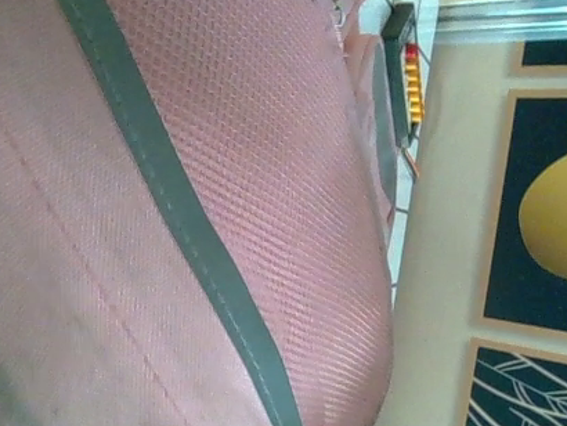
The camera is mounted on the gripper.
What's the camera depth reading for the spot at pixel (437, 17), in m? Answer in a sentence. Its depth is about 0.776 m.
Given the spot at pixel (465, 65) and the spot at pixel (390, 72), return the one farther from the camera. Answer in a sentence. The spot at pixel (465, 65) is deeper.
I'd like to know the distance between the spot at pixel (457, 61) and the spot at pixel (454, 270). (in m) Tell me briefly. approx 0.299 m
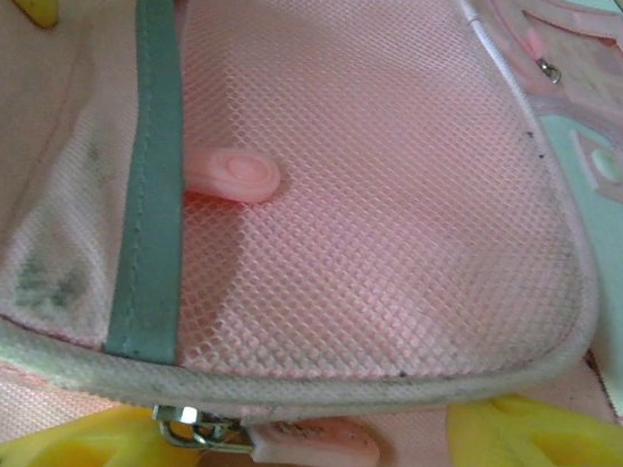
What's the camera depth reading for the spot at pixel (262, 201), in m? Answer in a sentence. Its depth is about 0.088 m.
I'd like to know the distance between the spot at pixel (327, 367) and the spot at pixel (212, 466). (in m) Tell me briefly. approx 0.038 m
